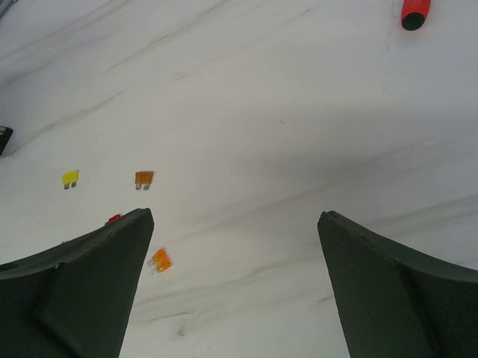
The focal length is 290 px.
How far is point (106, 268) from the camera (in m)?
0.099
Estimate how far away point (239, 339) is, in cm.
23.2
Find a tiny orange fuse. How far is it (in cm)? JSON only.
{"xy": [161, 262], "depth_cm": 27.1}
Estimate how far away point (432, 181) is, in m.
0.232
